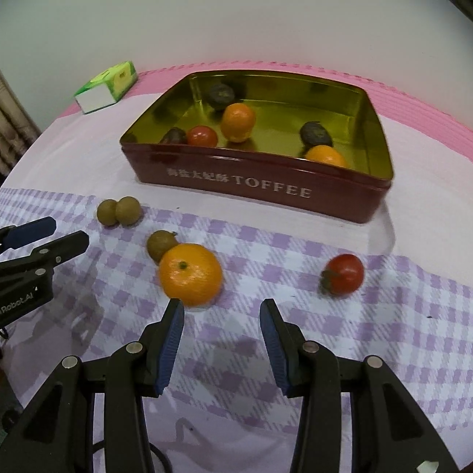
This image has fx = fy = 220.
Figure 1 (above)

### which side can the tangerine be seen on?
right

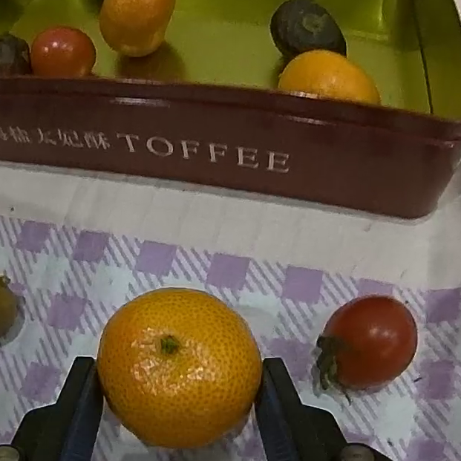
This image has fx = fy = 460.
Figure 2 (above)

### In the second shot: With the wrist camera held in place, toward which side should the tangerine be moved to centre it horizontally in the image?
right

